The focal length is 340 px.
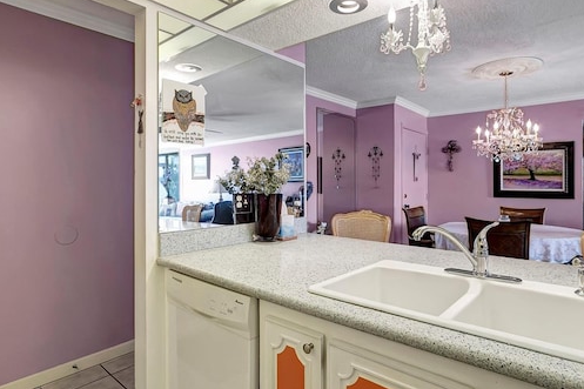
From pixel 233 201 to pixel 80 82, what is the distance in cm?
137

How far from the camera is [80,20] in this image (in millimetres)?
2323

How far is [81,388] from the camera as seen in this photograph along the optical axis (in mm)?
2192

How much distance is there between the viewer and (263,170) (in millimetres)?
1973

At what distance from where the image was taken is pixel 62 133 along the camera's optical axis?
2.30 metres

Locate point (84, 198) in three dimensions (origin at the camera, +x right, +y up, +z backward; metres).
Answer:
(-1.39, -0.02, -2.40)

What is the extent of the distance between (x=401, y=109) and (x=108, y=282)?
3.99 meters

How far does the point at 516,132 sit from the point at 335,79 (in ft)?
6.65

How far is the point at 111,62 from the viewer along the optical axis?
2.50 m

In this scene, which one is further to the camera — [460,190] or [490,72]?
[460,190]

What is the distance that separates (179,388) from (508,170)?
4966mm

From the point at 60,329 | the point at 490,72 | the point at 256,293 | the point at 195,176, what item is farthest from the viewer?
the point at 490,72

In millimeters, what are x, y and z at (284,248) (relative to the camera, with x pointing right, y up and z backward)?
(-31, -289, -1831)

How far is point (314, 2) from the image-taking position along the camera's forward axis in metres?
1.65

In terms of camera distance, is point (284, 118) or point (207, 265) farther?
point (284, 118)

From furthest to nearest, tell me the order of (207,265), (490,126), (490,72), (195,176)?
(490,126) → (490,72) → (195,176) → (207,265)

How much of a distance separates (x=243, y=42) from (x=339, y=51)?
3.87 feet

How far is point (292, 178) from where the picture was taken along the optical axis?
2.23m

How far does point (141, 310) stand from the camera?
1659 mm

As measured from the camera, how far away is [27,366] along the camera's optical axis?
2182mm

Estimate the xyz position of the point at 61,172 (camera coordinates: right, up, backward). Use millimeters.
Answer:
(-1471, 146, -2302)

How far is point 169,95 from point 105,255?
140 centimetres

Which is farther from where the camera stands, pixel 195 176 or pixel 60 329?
pixel 60 329
